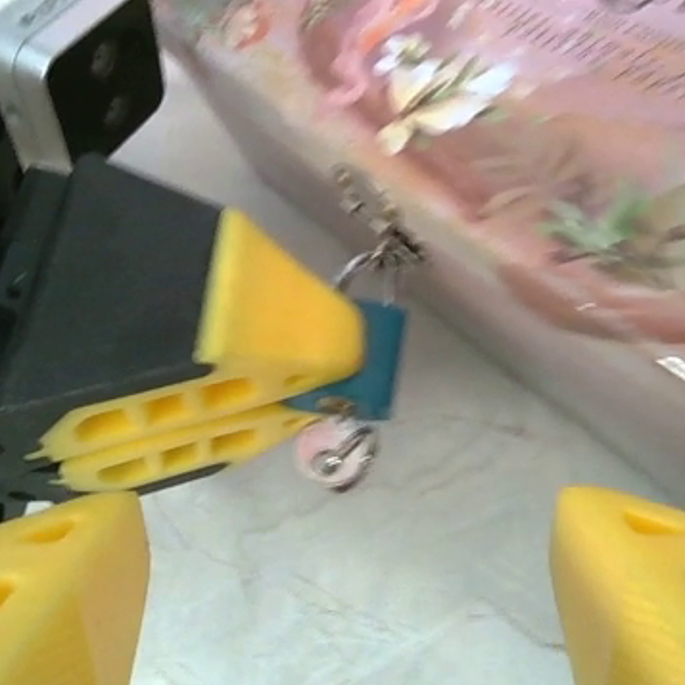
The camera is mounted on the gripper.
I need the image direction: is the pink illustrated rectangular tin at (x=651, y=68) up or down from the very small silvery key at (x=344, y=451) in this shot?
Up.
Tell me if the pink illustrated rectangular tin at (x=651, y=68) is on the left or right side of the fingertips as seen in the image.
Right.
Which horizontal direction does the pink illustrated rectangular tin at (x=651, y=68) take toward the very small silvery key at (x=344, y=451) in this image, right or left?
Left.
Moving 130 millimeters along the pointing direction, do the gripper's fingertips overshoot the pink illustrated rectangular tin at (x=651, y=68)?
Yes.
